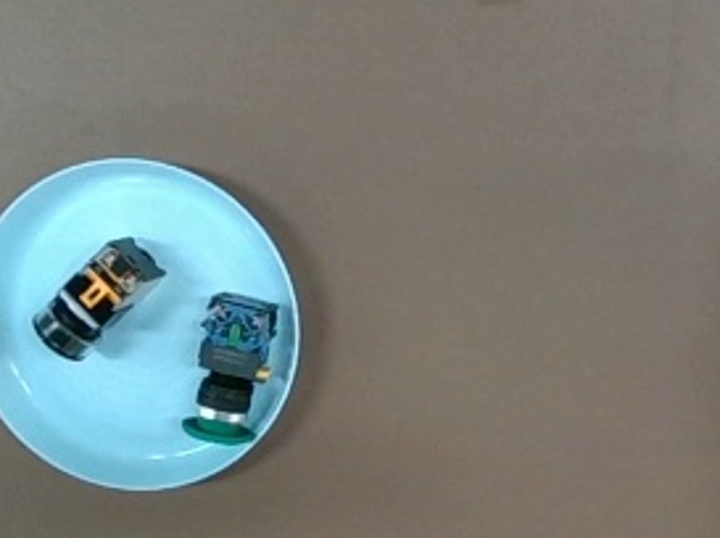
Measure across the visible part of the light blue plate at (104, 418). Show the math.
Physical size ≈ 18.2 cm
Edges: (133, 162), (133, 489)
Size in pixels = 489 - 162 = 327 px
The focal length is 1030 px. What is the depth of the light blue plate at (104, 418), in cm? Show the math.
Distance from the camera = focal length · physical size / size in pixels = 1030 · 18.2 / 327 = 57.3 cm
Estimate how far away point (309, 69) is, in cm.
55.1
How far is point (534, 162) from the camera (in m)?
0.554
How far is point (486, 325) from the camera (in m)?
0.569
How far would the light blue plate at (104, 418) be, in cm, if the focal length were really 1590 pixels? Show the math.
Distance from the camera = focal length · physical size / size in pixels = 1590 · 18.2 / 327 = 88.5 cm
